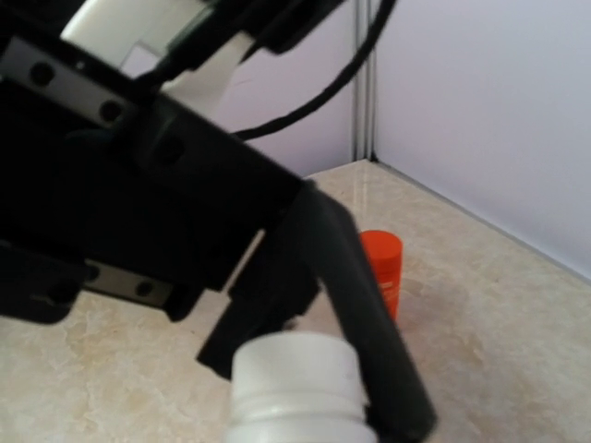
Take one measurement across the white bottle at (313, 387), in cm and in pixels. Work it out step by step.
Physical span ~ 2.7 cm
Endpoints: (232, 387), (361, 387)
Span in pixels = 361 - 232 = 129 px
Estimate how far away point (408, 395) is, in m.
0.099
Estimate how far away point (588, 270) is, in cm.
58.0
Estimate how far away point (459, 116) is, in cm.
71.1
